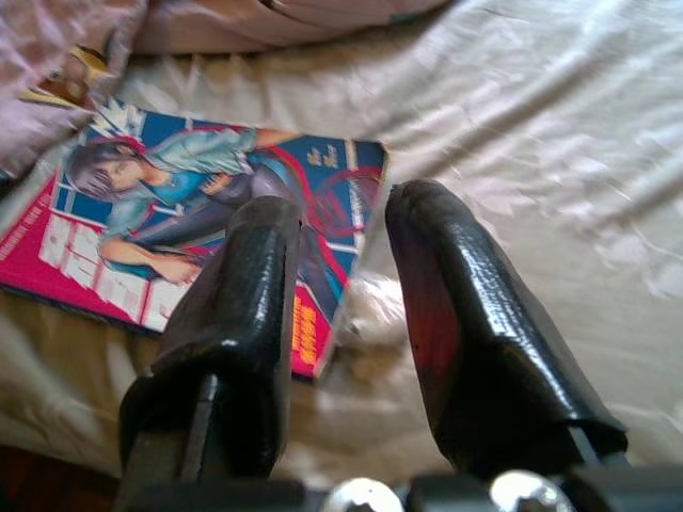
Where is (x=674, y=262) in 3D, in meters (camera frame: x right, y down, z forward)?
(0.189, 0.006, 0.240)

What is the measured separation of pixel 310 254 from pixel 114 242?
114 millimetres

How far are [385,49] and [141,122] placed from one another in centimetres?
19.8

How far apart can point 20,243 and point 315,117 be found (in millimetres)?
200

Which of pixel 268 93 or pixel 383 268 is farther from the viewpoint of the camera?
pixel 268 93

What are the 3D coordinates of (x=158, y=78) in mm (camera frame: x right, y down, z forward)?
(-143, -137, 337)

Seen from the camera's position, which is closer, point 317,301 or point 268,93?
point 317,301

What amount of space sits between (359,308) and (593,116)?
22.7 cm

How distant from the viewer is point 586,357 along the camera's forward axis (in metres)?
0.214

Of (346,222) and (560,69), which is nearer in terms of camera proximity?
(346,222)

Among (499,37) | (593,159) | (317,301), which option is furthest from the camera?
(499,37)

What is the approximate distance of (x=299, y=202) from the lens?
247mm

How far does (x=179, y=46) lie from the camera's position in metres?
0.344

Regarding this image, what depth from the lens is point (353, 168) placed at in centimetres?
25.6

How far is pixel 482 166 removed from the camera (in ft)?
0.928

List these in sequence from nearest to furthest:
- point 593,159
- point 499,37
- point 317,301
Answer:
point 317,301
point 593,159
point 499,37

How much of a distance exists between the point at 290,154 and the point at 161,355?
0.212 m

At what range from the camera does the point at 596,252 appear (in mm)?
246

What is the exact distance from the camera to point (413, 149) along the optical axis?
291 mm

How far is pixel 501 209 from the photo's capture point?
26.4cm

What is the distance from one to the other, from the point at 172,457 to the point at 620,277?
0.824ft

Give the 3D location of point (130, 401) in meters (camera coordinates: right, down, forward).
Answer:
(-0.033, 0.024, 0.068)

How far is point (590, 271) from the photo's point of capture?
0.785 ft
